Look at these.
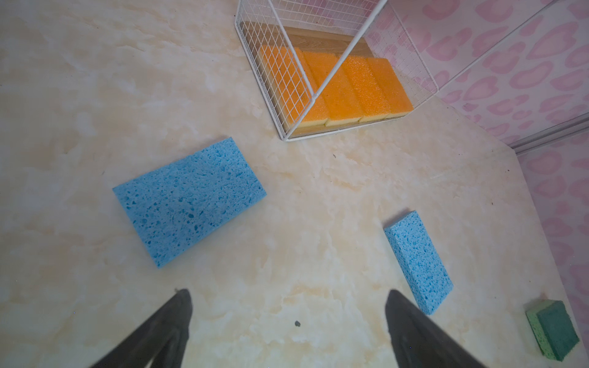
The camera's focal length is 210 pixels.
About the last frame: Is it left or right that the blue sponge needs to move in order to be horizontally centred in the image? Right.
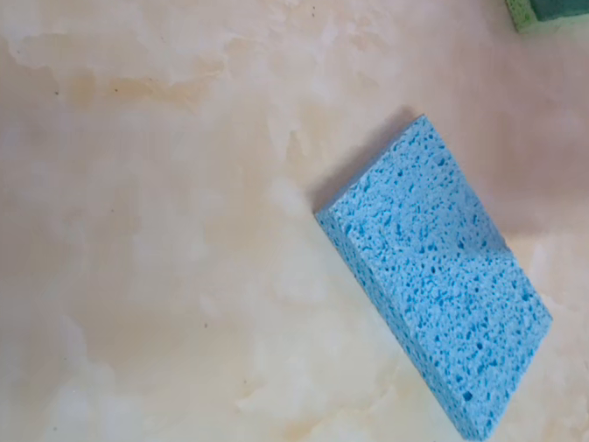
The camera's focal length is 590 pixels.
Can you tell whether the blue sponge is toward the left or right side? Right.
